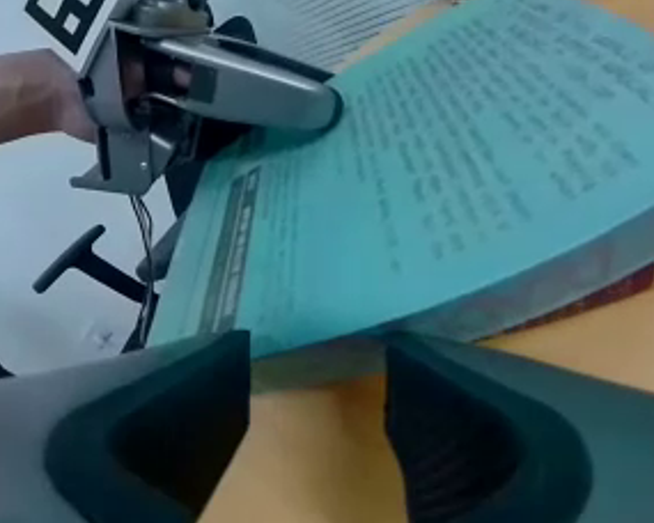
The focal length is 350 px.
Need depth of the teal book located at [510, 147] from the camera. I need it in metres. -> Somewhere near 0.096 m.
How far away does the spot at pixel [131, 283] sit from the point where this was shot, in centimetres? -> Roughly 88.8 cm from the viewpoint.
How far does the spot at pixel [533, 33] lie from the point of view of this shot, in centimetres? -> 10.5 cm from the camera.
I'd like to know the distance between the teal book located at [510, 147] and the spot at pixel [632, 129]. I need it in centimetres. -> About 3.6 cm apart.
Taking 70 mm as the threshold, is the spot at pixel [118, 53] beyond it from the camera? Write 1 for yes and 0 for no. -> 1
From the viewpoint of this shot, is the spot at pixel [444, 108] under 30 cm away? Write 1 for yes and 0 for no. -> 1
